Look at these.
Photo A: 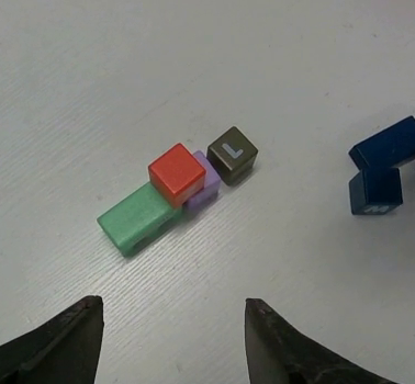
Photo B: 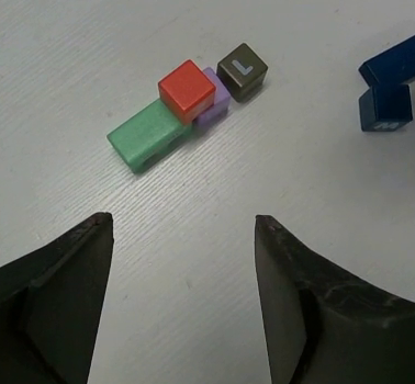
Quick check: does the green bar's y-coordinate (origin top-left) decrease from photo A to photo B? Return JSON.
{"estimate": "yes"}
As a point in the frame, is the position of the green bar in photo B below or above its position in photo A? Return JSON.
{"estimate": "above"}
